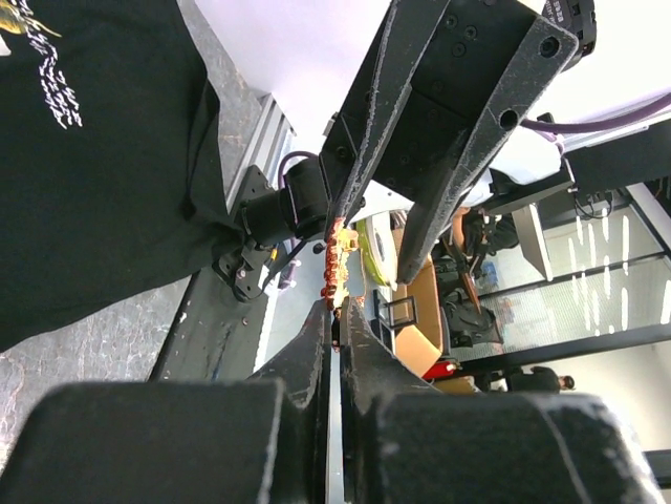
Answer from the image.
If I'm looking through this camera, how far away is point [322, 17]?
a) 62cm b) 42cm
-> a
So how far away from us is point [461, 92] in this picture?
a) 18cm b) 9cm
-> a
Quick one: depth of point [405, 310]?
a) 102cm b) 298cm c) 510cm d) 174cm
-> a
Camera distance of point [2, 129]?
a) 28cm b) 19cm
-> a
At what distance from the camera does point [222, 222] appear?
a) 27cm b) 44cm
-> b
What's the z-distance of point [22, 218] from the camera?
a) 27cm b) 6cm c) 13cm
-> a
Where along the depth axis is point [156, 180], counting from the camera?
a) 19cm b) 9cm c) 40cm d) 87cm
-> c
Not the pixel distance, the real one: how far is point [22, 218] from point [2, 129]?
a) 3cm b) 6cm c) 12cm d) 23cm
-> b
